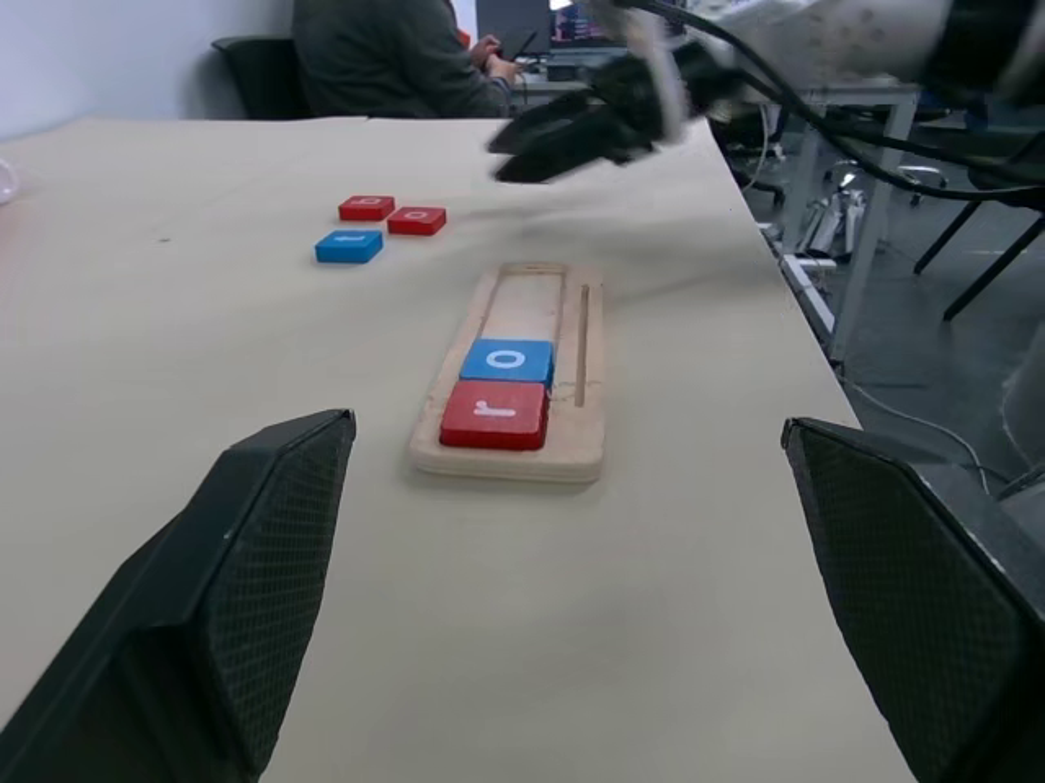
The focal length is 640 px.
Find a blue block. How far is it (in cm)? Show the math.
Location: (495, 359)
Edge pixels: (467, 357), (552, 364)
Apparent size = sqrt((552 - 467)^2 + (364 - 357)^2) = 85 px
Real size ≈ 3.1 cm
Distance from the camera = focal length * real size / apparent size = 640 * 3.1 / 85 = 23.3 cm
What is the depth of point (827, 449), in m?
0.090
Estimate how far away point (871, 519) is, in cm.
7.8
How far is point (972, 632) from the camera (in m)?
0.061
